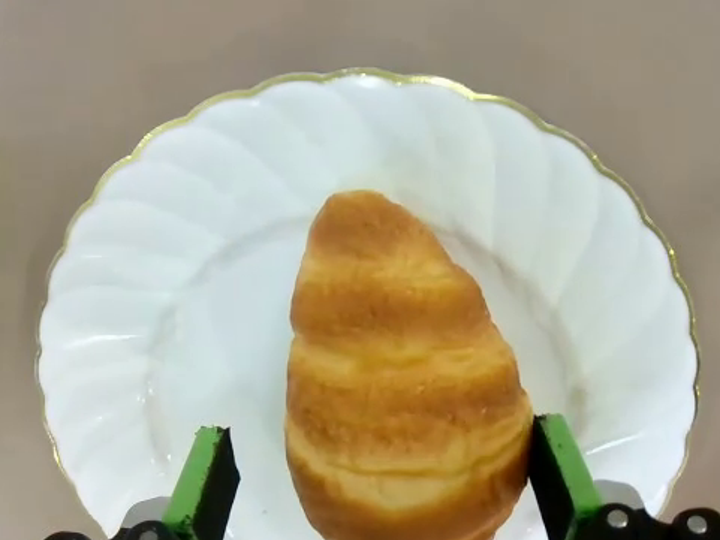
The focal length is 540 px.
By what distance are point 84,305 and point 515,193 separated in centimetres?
13.6

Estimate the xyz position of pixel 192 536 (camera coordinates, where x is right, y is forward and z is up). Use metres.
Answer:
(-0.034, 0.097, -0.054)

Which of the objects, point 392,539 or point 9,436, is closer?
point 392,539

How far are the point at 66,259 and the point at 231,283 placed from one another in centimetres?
5.5

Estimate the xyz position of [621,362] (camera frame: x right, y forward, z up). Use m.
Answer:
(0.080, 0.150, -0.028)

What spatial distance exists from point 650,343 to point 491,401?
2.37 inches

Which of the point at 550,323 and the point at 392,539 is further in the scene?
the point at 550,323

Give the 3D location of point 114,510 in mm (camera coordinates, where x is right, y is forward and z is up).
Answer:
(-95, 179, -93)

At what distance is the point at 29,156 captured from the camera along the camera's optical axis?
6.36 inches

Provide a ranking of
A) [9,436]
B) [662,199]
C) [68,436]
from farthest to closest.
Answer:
1. [9,436]
2. [68,436]
3. [662,199]

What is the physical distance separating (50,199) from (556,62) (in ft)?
0.554

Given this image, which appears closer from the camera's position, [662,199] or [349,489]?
[349,489]

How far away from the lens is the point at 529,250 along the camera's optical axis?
5.72 inches

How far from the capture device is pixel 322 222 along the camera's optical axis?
0.430 ft

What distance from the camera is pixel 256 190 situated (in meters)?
0.147

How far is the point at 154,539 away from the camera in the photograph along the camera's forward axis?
0.294 ft

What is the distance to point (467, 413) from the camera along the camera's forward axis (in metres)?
0.123

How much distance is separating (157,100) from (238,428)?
110 mm

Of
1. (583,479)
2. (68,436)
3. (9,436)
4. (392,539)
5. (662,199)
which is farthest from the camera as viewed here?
(9,436)

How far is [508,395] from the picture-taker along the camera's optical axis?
0.129 meters

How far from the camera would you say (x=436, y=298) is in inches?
4.90

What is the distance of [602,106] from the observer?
0.466 feet

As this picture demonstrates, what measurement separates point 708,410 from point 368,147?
15.1 cm
